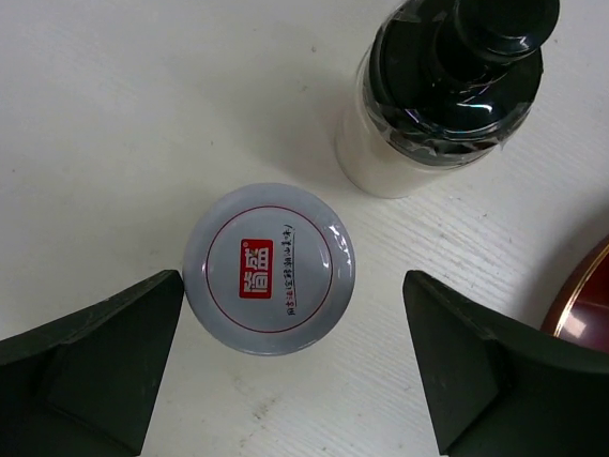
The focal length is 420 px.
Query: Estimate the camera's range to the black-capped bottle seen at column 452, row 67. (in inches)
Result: Estimated at 5 inches.
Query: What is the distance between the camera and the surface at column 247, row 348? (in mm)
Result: That's 143 millimetres.
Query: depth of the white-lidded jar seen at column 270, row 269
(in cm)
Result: Approximately 14 centimetres.
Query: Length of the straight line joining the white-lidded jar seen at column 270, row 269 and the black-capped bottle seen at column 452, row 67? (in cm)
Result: Somewhere around 8 centimetres.
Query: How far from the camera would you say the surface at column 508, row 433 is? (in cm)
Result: Roughly 7 centimetres.
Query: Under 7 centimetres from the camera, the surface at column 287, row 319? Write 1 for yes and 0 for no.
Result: 0
